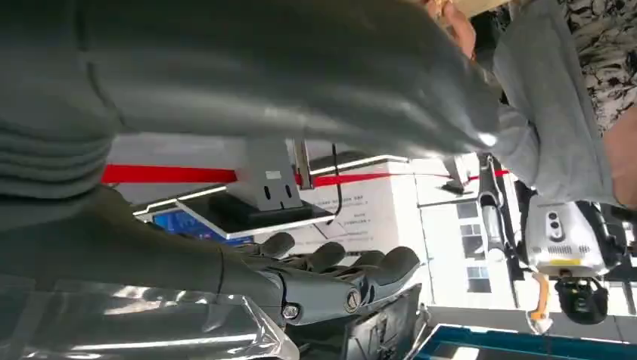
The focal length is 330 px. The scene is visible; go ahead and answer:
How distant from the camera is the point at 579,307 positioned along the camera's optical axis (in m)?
1.518

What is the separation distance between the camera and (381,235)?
5.282 m

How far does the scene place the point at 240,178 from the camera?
1.140 m

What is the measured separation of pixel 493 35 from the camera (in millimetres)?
844

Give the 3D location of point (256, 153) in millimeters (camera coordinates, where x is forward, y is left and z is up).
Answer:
(1127, 212, 89)

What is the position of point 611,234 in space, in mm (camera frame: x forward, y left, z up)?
(1391, -1263, -237)

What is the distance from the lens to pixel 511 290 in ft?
16.469

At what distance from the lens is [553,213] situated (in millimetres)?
1461

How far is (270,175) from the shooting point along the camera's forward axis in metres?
1.142

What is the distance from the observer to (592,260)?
1.388m

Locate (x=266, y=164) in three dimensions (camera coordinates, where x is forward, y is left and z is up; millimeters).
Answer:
(1145, 181, 54)

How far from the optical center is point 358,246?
5488 mm
